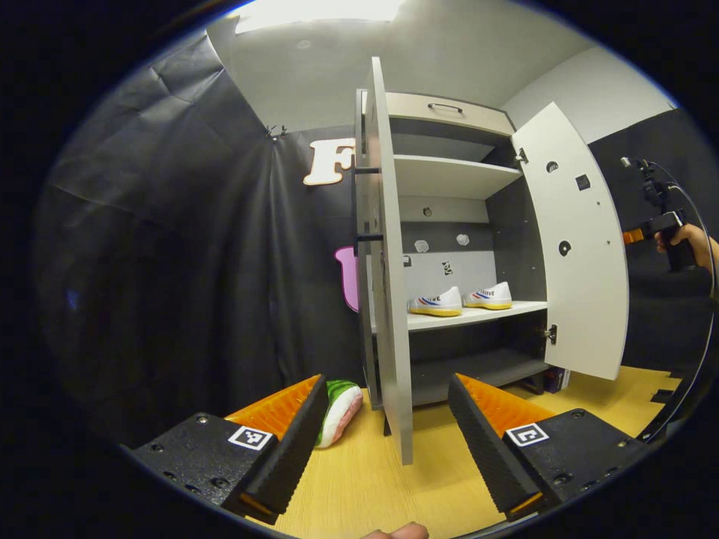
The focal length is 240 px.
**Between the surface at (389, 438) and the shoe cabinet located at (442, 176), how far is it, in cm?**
Around 79.8 cm, point to point.

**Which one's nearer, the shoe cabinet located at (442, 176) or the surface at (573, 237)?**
The surface at (573, 237) is nearer.

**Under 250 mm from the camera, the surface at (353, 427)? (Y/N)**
N

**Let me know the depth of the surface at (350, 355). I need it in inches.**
35.4 in from the camera.

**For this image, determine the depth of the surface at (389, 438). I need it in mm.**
The depth is 440 mm.

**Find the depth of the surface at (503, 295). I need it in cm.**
Approximately 47.5 cm.

